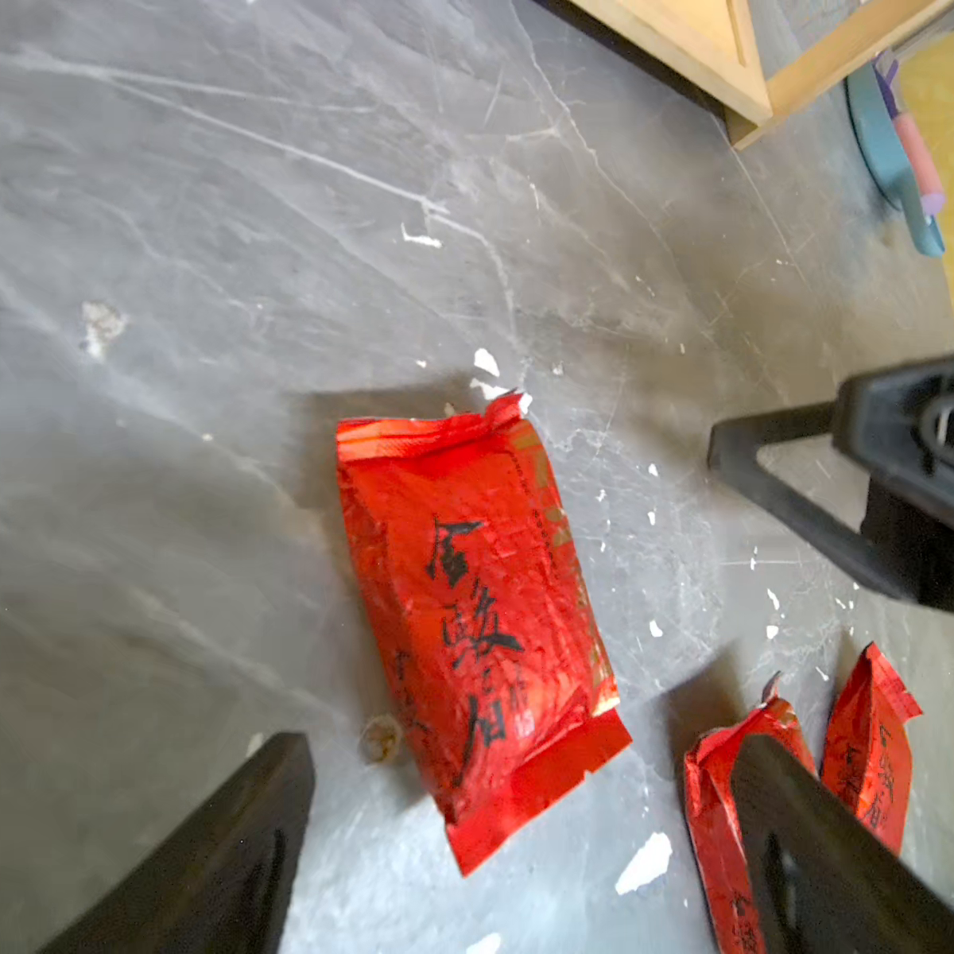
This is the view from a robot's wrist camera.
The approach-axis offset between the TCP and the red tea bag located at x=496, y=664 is 1.1 inches.
